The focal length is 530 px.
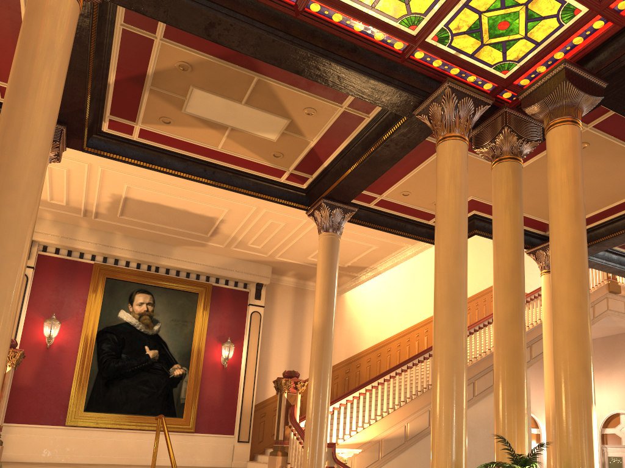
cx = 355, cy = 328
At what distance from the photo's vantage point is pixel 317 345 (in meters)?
8.16

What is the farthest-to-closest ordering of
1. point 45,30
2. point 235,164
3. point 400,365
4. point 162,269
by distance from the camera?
point 162,269, point 400,365, point 235,164, point 45,30

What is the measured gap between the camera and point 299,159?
26.0ft

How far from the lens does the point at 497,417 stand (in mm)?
5623

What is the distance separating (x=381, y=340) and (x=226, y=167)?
25.2 ft

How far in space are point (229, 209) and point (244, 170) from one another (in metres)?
1.82

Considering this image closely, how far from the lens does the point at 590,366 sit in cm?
493

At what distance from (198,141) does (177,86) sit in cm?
117

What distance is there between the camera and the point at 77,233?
433 inches

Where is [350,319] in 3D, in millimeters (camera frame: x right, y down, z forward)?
(-119, -256, 14450)

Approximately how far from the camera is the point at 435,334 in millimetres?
5424

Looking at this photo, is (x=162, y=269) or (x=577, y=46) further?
(x=162, y=269)

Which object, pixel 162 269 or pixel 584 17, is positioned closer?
pixel 584 17

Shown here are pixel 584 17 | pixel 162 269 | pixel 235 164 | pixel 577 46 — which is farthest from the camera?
pixel 162 269

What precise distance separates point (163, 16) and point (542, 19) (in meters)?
3.68

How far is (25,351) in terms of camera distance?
10.5 metres

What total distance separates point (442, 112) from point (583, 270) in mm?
2353

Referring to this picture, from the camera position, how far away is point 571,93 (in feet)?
17.9

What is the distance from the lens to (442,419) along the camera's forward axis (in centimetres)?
514

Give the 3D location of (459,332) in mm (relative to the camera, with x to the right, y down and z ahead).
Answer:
(1062, 40, 5333)

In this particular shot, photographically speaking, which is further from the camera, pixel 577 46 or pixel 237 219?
pixel 237 219

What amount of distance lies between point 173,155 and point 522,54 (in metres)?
5.02

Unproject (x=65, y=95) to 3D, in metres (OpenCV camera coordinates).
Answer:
(-3.44, -2.75, 6.24)
